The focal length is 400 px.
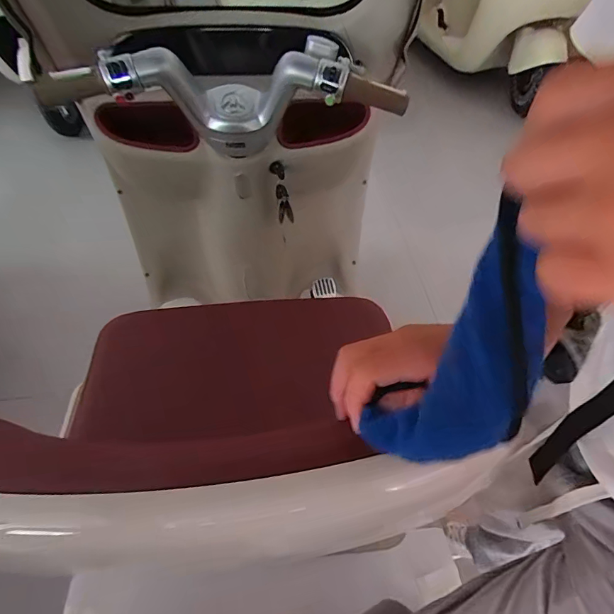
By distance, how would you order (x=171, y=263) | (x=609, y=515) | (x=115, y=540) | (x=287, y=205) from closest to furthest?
1. (x=115, y=540)
2. (x=609, y=515)
3. (x=287, y=205)
4. (x=171, y=263)

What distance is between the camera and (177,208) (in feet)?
3.998

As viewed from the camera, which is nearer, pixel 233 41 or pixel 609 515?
pixel 609 515

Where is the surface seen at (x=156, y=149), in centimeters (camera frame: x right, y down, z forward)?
(-34.5, -36.0, 91.5)

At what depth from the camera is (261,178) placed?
0.959 m

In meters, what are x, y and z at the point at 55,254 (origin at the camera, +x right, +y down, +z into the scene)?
(-1.217, -0.252, 1.934)

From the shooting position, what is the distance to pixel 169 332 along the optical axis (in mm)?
776

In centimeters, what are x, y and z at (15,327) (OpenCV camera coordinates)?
(-150.8, 10.8, 206.4)

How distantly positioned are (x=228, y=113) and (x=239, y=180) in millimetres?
177

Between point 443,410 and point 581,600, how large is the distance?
222mm

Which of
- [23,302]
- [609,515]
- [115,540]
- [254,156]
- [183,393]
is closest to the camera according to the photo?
[115,540]

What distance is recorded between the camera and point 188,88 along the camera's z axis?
2.489 ft

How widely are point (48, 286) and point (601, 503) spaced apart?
231.5 cm

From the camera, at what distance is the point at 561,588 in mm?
315

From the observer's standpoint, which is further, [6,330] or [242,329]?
[6,330]

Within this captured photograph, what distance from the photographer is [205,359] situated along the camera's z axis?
80.3 centimetres

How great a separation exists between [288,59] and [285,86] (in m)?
0.043

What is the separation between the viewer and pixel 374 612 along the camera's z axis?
43.2 cm

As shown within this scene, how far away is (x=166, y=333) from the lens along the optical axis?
30.53 inches

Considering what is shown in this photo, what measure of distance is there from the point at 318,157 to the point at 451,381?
2.833ft

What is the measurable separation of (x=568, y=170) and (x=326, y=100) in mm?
643

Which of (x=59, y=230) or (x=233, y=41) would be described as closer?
(x=233, y=41)

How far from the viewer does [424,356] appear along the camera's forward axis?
0.254 meters
